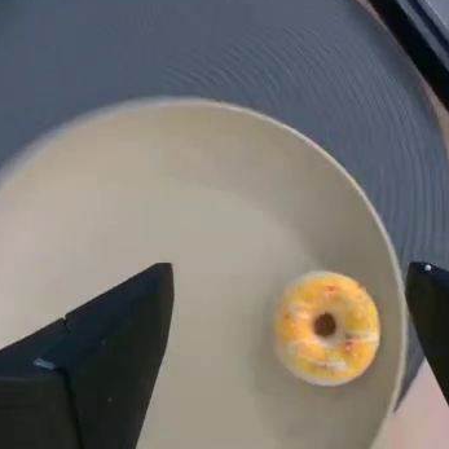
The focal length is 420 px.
The width of the yellow donut is 47mm.
The yellow donut lies at roughly 192mm from the camera.
